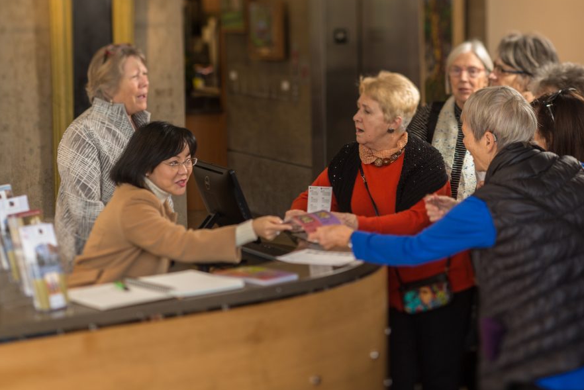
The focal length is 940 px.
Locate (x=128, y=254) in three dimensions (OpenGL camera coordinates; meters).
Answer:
(-0.66, -0.24, -3.81)

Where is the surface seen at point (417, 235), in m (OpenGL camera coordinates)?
(0.46, -0.15, -3.49)

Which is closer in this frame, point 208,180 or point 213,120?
point 208,180

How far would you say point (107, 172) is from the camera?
490 cm

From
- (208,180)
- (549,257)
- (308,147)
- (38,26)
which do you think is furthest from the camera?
(308,147)

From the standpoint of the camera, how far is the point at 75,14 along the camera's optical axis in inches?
273

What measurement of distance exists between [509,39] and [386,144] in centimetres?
205

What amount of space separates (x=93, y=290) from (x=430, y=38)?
6.13 metres

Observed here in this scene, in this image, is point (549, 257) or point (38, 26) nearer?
point (549, 257)

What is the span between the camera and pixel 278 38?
1005cm

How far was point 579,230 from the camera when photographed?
322 cm

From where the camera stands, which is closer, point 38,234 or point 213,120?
point 38,234

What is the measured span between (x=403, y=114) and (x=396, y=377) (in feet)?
4.11

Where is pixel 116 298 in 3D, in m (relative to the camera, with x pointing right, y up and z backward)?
(-0.60, -0.35, -3.21)

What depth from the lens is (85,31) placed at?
6.97m

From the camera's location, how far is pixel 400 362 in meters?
4.13

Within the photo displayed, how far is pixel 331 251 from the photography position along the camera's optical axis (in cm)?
407

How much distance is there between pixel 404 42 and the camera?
9.22m

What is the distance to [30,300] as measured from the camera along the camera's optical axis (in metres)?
3.21

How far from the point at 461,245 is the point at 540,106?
40.7 inches

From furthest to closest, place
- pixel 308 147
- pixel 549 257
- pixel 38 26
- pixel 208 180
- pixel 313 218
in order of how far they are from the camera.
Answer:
1. pixel 308 147
2. pixel 38 26
3. pixel 208 180
4. pixel 313 218
5. pixel 549 257

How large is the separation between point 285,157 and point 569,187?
7262mm

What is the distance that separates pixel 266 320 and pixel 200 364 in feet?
0.94
